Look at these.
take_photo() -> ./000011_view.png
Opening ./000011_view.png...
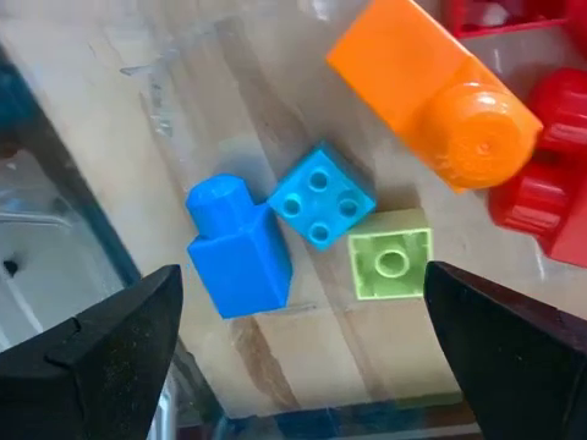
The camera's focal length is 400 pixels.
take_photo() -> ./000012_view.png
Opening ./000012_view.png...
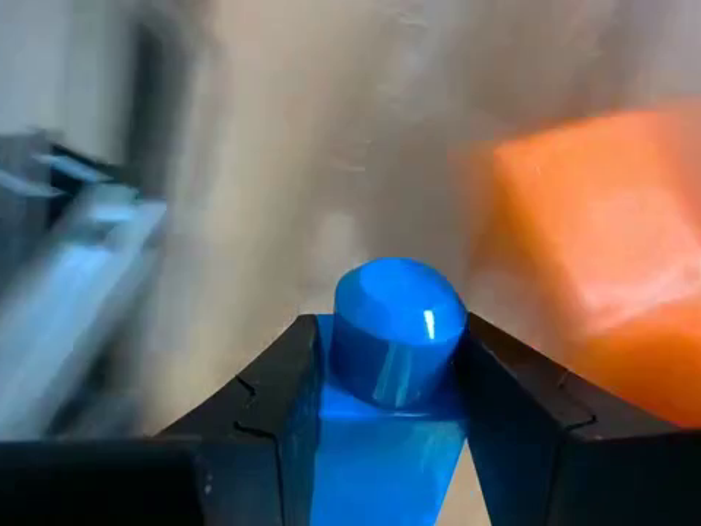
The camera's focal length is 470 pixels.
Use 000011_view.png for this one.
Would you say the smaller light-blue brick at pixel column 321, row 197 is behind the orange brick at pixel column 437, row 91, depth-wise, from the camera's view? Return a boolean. true
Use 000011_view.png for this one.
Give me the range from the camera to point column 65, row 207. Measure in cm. roughly 21.0cm
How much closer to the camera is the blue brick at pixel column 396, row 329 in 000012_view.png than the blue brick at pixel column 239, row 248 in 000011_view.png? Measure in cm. 8.4cm
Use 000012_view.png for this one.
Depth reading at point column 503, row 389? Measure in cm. roughly 7.7cm
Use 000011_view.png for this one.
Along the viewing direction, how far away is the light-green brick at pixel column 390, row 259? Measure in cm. roughly 16.9cm
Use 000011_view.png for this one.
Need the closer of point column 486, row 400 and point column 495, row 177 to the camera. point column 486, row 400
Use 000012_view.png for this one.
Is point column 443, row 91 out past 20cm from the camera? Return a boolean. false
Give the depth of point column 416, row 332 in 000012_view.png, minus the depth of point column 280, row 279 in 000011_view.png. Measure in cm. -9.7cm
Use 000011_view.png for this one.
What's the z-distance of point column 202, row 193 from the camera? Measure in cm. roughly 16.6cm
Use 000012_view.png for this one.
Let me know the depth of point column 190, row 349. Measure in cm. roughly 17.1cm
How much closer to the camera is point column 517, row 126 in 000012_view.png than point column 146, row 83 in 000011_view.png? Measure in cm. 6.2cm
